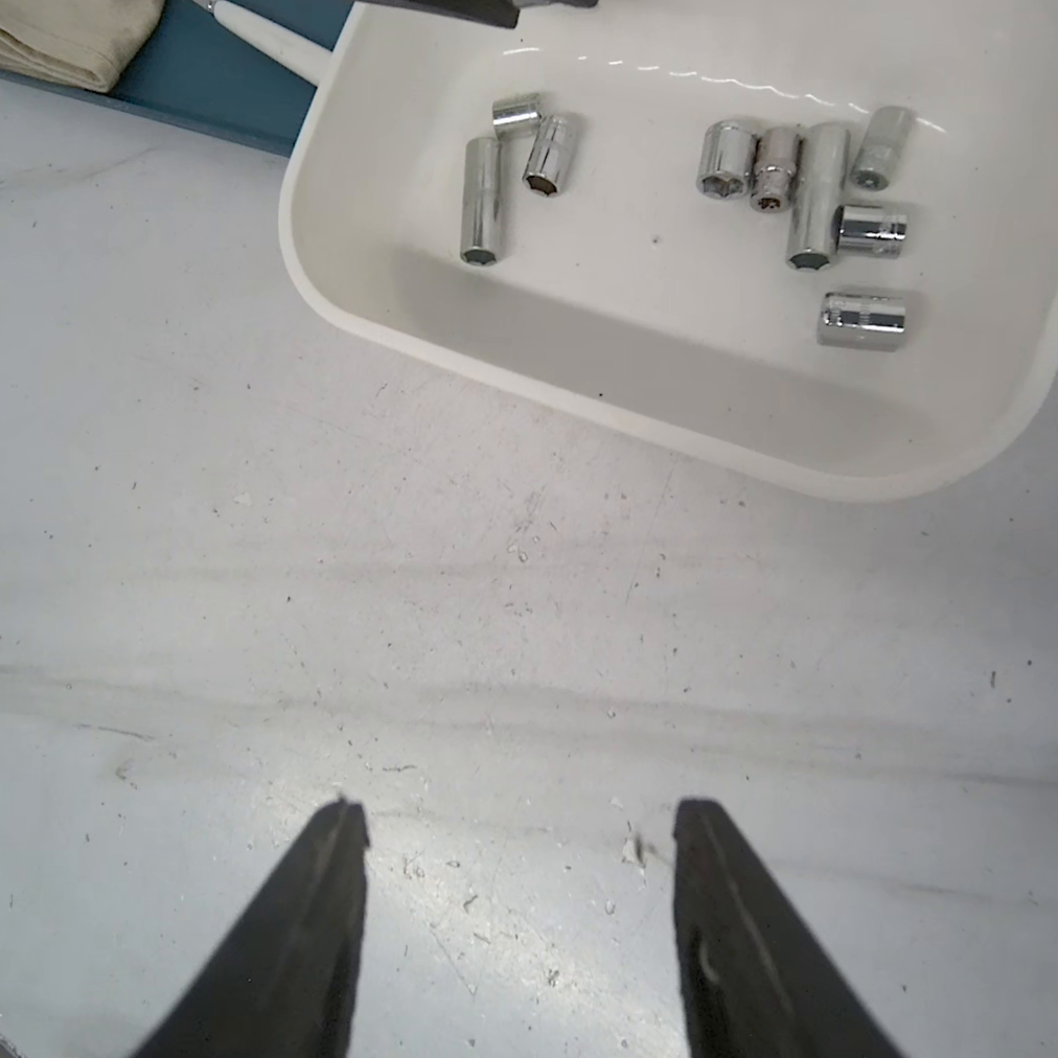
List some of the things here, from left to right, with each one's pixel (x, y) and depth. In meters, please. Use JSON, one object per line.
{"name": "silver metal socket", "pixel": [482, 242], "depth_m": 0.289}
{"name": "silver metal socket", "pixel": [512, 115], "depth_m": 0.302}
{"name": "silver metal socket", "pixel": [552, 153], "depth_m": 0.292}
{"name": "silver metal socket", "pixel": [728, 156], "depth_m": 0.274}
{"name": "silver metal socket", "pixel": [775, 170], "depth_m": 0.271}
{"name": "silver metal socket", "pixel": [812, 235], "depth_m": 0.259}
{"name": "silver metal socket", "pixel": [846, 320], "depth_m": 0.249}
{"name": "silver metal socket", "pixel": [867, 230], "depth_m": 0.254}
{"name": "silver metal socket", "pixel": [874, 166], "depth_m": 0.259}

